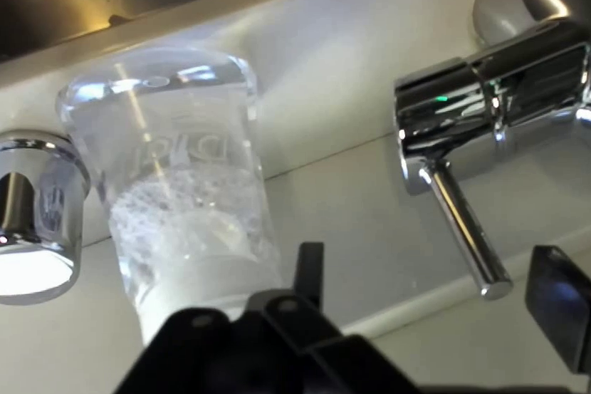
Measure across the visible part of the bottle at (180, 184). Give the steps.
Real size ≈ 5.6 cm
Edges: (104, 208), (258, 160)
Apparent size = √((258 − 104)² + (208 − 160)²) = 161 px
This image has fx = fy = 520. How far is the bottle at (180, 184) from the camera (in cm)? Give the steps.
Depth = focal length × real size / apparent size = 520 × 5.6 / 161 = 18.1 cm
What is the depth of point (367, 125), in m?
0.286
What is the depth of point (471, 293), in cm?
25.2
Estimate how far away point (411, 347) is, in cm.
24.6
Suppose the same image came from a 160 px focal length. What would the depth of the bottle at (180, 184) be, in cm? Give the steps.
Depth = focal length × real size / apparent size = 160 × 5.6 / 161 = 5.6 cm
